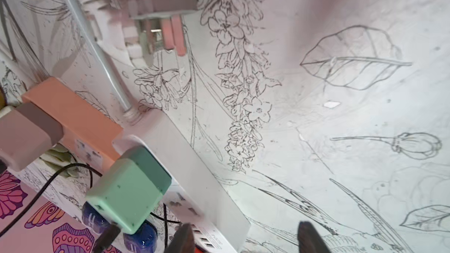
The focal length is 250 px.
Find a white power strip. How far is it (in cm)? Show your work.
Pixel: (201, 204)
Endpoints: (134, 124), (240, 247)
Span in the image = √((240 - 134)² + (247 - 124)²) = 162 px
Actual span ≈ 15.0 cm
Distance = focal length × actual span / span in the image = 250 × 15.0 / 162 = 23.1 cm
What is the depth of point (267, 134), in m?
0.180
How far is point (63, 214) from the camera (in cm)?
71.6
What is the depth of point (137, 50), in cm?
14.0
